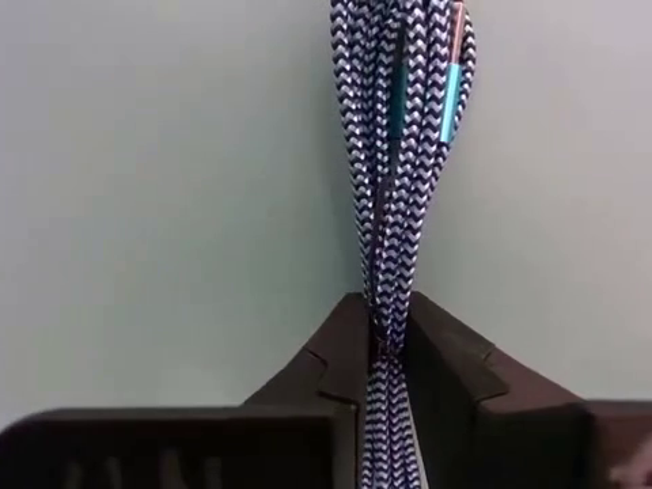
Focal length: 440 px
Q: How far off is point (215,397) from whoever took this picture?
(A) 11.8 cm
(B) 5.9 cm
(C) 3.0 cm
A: A
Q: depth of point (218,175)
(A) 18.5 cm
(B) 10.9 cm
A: B
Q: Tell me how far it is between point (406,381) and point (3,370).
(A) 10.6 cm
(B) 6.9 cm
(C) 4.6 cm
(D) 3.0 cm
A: A
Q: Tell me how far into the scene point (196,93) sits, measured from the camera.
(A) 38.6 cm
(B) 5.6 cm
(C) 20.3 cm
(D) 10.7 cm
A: D
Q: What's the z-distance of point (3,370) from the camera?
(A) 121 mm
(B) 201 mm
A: A
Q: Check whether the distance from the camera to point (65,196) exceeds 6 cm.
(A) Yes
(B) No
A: A
